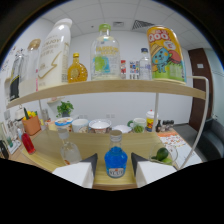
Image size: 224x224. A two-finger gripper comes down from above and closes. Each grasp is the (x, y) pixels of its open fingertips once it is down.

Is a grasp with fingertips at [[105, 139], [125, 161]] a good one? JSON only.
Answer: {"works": true}

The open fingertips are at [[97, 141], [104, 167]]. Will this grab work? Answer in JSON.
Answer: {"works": false, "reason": "slips"}

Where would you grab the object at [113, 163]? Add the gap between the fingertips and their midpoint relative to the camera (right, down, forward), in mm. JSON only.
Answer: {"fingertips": [[97, 148], [132, 153]], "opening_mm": 55, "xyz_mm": [4, 60, 126]}

